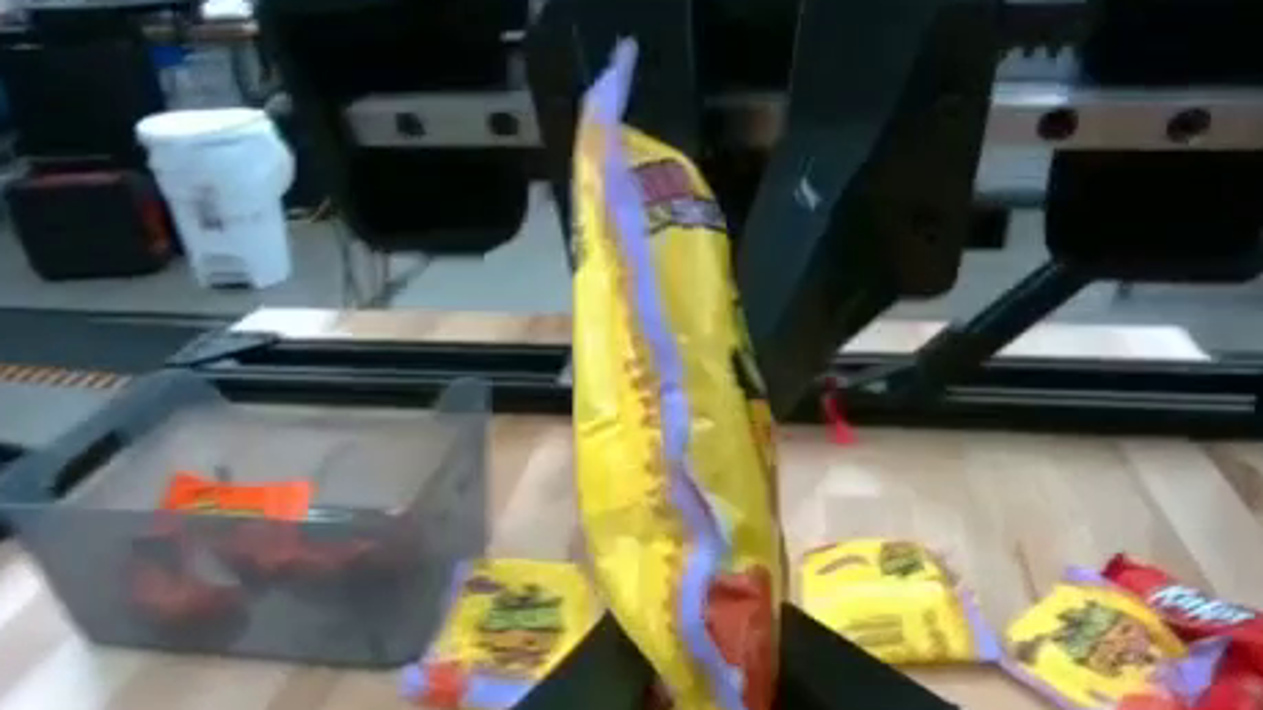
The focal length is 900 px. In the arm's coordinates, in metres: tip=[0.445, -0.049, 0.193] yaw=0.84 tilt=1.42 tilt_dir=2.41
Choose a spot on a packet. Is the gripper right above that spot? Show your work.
Packet: at (675, 430)
Spot straight below the gripper: (706, 639)
Gap right in the image ≈ -0.004 m
Gap up in the image ≈ -0.015 m (measured parallel to the ground, though from here the point appears above the landing spot)
Image right, in the arm's axes = (cos(yaw), sin(yaw)) = (cos(0.84), sin(0.84)) = (0.667, 0.745)
Image up, in the arm's axes = (-sin(yaw), cos(yaw)) = (-0.745, 0.667)
Move = gap right * image right + gap up * image up = -0.004 * (0.667, 0.745) + (-0.015) * (-0.745, 0.667) = (0.009, -0.013) m
Target = tip + move = (0.445, -0.049) + (0.009, -0.013) = (0.454, -0.062) m
Distance to move = sqrt(0.009^2 + (-0.013)^2) = 0.016 m
Lined up (within 0.02 m)? 0.016 < 0.02, so yes
